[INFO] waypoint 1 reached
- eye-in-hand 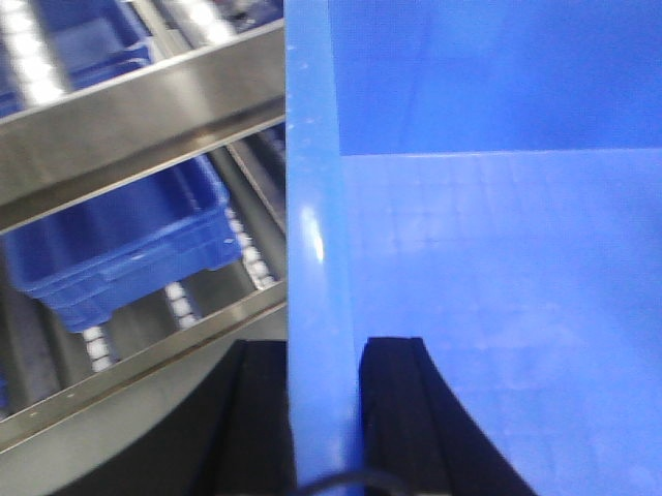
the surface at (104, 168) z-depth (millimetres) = 417
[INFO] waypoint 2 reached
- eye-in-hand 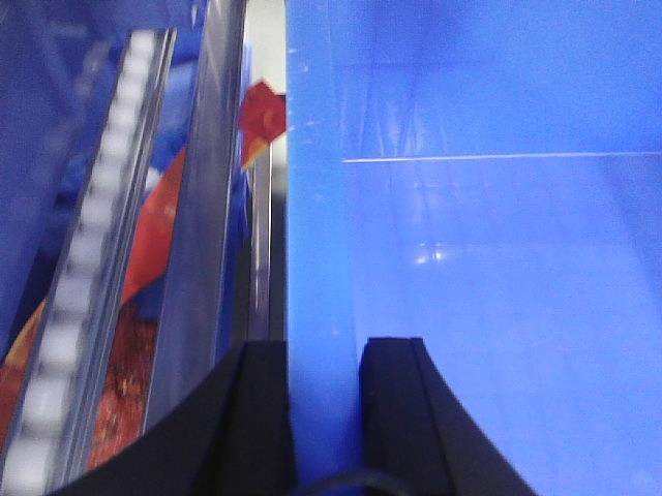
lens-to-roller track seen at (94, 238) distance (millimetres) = 403
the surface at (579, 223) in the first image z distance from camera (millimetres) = 312
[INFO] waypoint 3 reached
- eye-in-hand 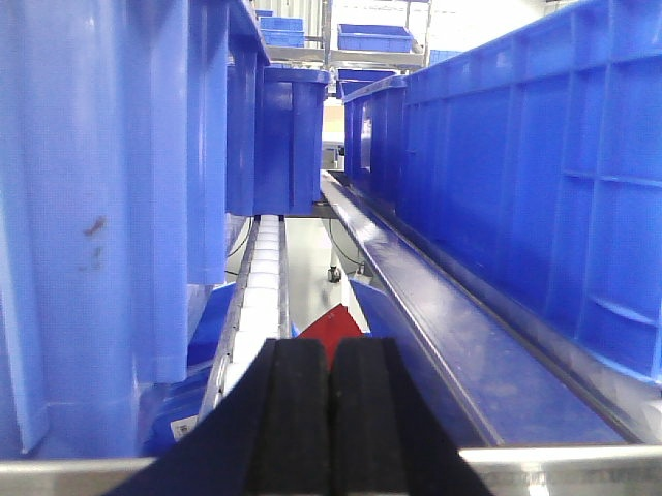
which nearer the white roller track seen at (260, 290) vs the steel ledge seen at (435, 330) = steel ledge
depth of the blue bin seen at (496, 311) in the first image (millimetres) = 284
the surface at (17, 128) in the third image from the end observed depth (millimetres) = 349
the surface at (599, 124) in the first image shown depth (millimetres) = 307
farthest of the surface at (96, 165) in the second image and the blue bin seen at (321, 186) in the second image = surface at (96, 165) in the second image
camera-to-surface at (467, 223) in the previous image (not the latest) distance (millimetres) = 316
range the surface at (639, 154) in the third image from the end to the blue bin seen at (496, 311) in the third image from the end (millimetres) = 163
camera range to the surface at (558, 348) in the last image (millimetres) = 276
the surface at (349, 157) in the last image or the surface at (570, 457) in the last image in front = surface at (570, 457) in the last image
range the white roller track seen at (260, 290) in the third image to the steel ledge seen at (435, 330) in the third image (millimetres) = 141
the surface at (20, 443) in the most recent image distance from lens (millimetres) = 147
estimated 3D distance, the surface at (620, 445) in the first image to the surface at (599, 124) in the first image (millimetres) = 179
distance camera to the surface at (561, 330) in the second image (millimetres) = 287
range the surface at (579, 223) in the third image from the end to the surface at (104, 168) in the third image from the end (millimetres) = 348
